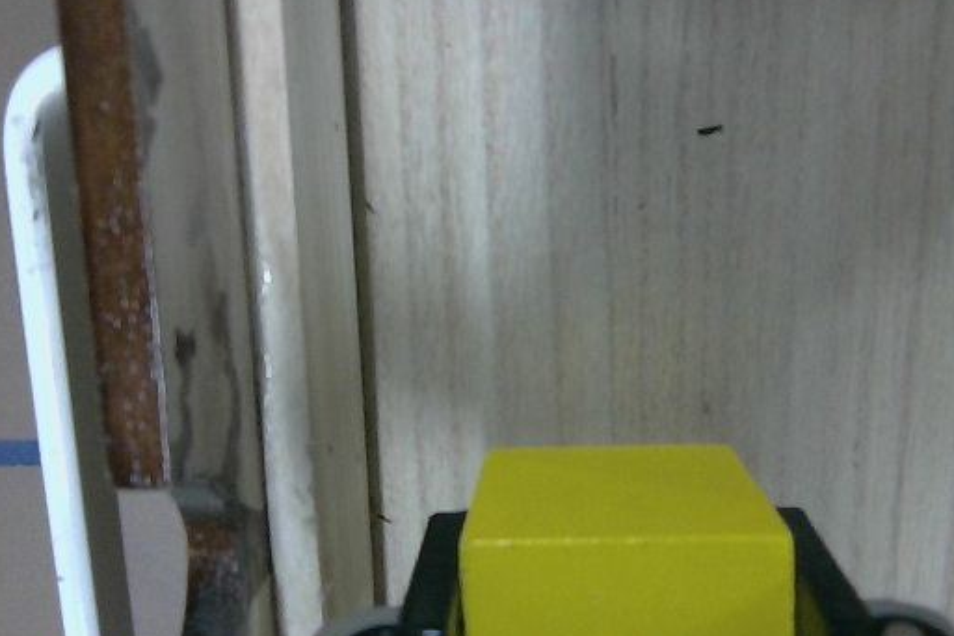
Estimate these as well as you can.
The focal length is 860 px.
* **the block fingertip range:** 3.7cm
